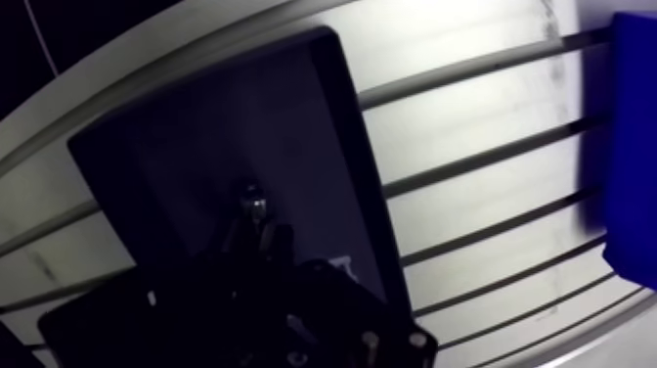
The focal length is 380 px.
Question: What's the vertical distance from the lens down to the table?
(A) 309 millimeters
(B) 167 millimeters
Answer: (B)

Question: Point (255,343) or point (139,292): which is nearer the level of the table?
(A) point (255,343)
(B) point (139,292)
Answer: (B)

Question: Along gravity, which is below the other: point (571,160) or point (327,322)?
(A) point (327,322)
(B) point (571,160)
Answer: (B)

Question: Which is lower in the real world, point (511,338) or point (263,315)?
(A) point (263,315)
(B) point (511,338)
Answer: (B)

